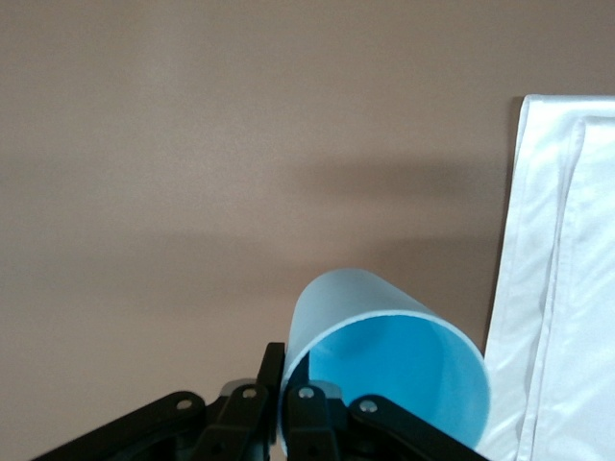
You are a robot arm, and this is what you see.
depth of the point at (528, 255)
31.1 centimeters.

What's the depth of the point at (527, 37) in this frame?
28.6 centimeters.

Guess how far the point at (242, 369) is from the lens.
34.1 centimeters.

Estimate depth: the point at (360, 139).
30.4 centimeters.

Tell me the distance from the camera to the point at (170, 84).
30.4 centimeters.

For this image, determine the depth of the point at (409, 263).
31.9 centimeters.

Q: distance between the point at (84, 327) and the point at (242, 369)?
15.2 centimeters.

80 centimeters: is the point at (84, 327) farther than that from the camera? (yes/no)
No.

